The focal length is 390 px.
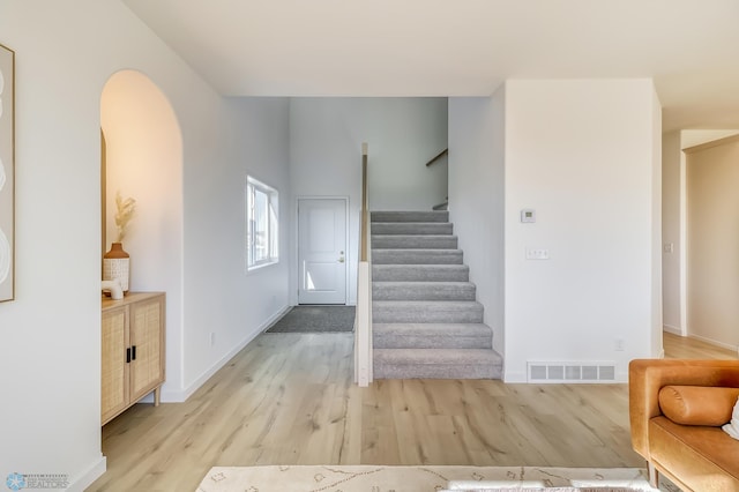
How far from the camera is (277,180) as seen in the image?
6059mm

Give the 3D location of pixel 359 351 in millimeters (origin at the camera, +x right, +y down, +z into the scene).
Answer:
(-83, 890, 3248)

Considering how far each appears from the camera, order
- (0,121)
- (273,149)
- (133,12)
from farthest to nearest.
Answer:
(273,149)
(133,12)
(0,121)

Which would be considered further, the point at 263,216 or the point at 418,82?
the point at 263,216

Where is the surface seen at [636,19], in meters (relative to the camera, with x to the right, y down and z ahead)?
(1.61, -1.36, 2.32)

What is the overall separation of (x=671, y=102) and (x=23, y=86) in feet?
16.1

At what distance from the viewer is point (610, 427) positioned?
251cm

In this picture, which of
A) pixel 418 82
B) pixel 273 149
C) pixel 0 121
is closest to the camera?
pixel 0 121

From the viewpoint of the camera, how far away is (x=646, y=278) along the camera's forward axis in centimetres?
331

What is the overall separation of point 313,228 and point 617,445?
5526mm

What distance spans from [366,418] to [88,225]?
202cm

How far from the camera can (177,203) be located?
9.44ft

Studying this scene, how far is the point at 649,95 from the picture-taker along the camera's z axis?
326 cm

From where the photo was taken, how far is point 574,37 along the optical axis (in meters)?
2.55

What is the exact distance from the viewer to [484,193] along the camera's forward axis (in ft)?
12.8

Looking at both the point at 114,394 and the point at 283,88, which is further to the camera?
the point at 283,88

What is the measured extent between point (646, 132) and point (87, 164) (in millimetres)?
4028

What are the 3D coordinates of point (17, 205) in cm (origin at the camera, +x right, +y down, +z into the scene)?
(-140, -16, 154)

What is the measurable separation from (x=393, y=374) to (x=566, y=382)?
4.87ft

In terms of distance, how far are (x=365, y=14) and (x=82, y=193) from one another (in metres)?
1.81

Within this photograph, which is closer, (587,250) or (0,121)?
(0,121)

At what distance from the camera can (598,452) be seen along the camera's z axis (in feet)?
7.28

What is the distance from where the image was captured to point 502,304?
3.39 meters
